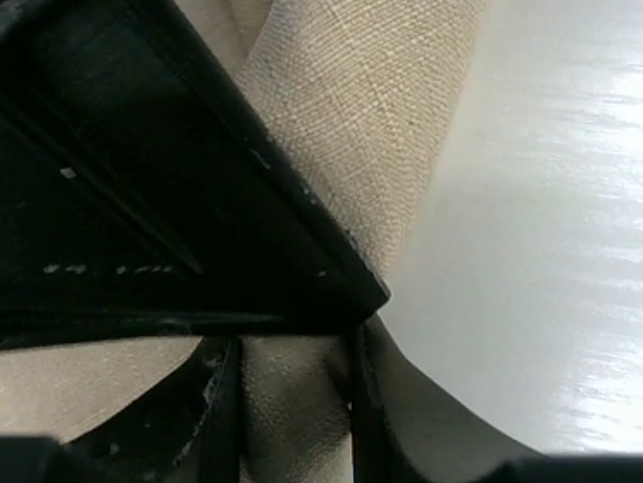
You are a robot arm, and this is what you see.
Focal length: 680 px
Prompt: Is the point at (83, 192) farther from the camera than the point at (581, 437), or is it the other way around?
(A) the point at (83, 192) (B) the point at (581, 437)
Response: (B)

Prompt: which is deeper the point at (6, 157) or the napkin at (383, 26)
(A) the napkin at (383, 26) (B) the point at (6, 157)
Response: (A)

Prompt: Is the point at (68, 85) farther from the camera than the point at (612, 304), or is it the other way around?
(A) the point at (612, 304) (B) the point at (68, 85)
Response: (A)

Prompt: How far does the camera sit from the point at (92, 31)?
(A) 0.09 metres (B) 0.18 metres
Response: (A)

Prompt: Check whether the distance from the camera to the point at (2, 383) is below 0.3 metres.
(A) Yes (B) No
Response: (A)

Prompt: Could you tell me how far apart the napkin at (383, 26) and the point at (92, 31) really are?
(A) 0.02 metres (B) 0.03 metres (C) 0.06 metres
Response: (C)

